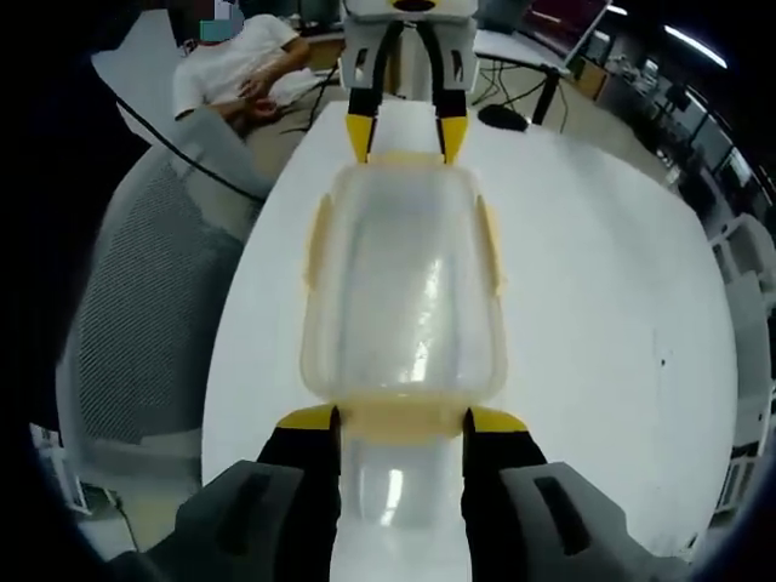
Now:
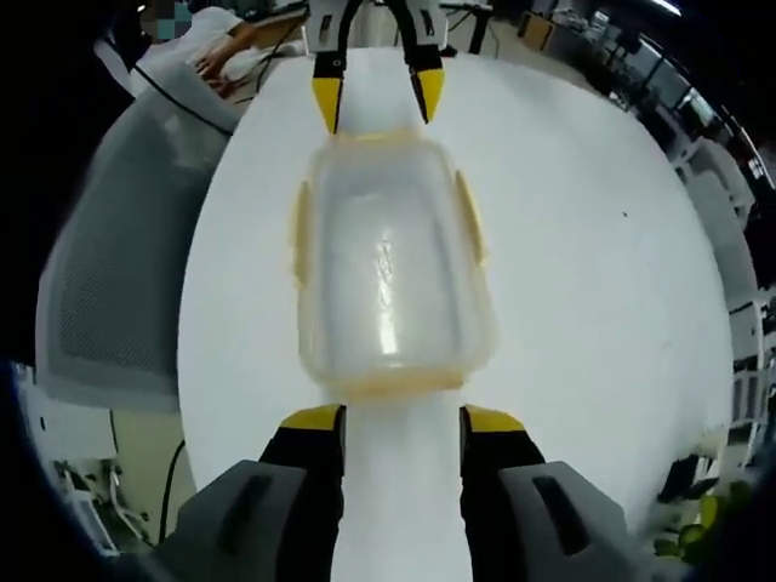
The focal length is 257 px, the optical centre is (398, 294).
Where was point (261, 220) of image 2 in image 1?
[288, 357]
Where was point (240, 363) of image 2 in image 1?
hidden
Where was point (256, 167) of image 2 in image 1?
[286, 276]
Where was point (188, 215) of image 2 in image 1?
[210, 301]
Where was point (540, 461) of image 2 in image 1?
on the gripper
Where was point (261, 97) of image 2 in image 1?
[302, 154]
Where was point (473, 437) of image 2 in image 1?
on the gripper
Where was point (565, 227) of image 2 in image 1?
[599, 399]
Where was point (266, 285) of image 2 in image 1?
hidden
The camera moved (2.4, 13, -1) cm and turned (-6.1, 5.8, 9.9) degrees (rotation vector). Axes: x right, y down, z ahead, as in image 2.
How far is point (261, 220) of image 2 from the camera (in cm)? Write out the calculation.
Match in image 1: (288, 357)
Lens distortion: too large to triangulate
Depth by eye ≈ 22.7 cm
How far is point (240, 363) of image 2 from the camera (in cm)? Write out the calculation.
Match in image 1: hidden, so can't triangulate
Depth by eye ≈ 18.6 cm
